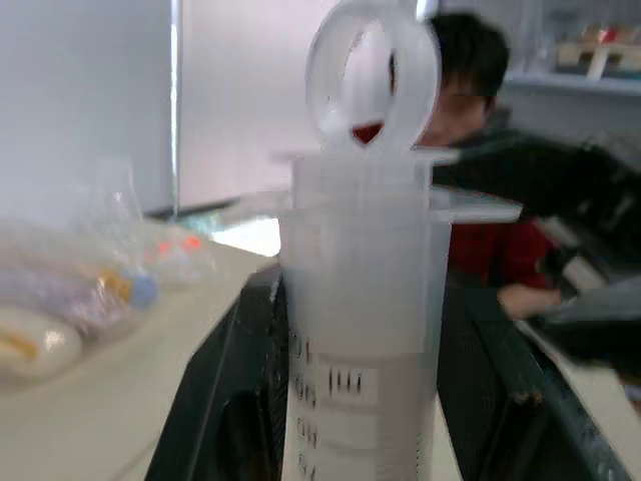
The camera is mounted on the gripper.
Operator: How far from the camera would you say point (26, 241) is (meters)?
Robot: 0.382 meters
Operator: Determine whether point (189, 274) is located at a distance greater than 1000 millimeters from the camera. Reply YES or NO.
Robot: NO
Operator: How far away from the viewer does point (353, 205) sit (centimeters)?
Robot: 7.3 centimeters
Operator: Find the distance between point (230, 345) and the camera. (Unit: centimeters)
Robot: 6.7 centimeters
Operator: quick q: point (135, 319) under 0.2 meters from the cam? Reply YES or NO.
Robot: NO
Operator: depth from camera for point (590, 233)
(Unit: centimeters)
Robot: 12.8 centimeters
